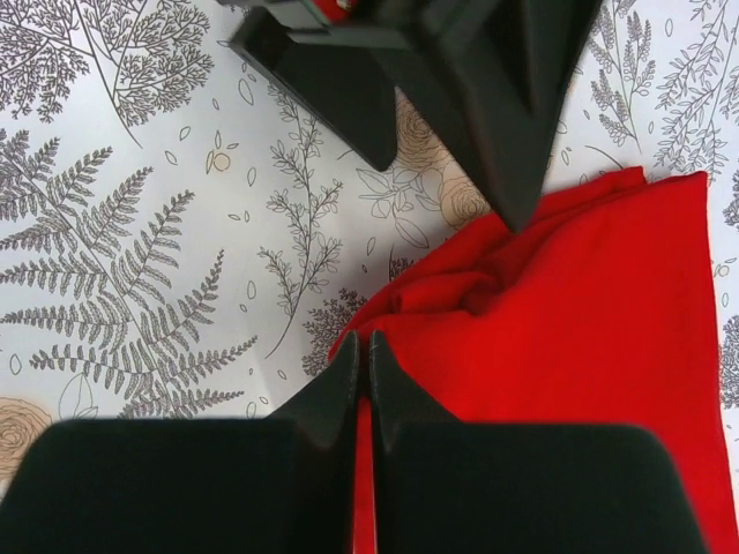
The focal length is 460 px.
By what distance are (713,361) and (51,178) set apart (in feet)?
1.061

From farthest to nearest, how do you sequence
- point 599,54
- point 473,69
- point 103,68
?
1. point 599,54
2. point 103,68
3. point 473,69

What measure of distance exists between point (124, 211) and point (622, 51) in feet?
0.805

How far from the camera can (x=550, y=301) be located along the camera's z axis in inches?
8.35

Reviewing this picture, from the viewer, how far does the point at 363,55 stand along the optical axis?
17.7cm

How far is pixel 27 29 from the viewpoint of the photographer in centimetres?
18.1

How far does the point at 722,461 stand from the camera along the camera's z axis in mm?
238

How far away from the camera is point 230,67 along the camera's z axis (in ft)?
0.637

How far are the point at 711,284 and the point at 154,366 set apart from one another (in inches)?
10.69

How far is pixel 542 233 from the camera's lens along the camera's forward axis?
21.1 centimetres

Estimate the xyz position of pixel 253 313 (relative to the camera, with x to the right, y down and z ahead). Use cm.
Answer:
(-5.4, 1.5, 21.2)

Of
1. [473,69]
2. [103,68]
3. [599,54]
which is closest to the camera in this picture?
[473,69]

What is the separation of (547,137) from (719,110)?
0.581 ft

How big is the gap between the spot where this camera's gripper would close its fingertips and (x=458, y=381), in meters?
0.072

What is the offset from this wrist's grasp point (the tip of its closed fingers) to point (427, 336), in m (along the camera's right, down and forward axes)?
(0.026, 0.004, 0.046)

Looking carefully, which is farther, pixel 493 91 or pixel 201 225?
pixel 201 225

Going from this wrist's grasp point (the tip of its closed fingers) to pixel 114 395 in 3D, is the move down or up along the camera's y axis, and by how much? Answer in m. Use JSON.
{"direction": "down", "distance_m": 0.034}

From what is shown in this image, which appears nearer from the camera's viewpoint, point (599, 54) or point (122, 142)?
point (122, 142)

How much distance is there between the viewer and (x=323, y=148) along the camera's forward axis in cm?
20.5

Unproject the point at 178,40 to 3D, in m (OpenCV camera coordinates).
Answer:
(-0.081, -0.102, 0.189)

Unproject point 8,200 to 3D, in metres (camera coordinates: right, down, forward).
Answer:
(-0.153, -0.035, 0.190)

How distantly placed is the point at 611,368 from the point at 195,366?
0.663ft

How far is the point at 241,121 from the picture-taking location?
198 millimetres

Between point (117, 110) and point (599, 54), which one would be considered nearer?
point (117, 110)

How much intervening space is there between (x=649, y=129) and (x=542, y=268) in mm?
96

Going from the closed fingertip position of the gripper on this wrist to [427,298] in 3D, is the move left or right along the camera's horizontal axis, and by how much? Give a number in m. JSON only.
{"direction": "right", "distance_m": 0.027}

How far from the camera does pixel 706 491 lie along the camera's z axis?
23.9cm
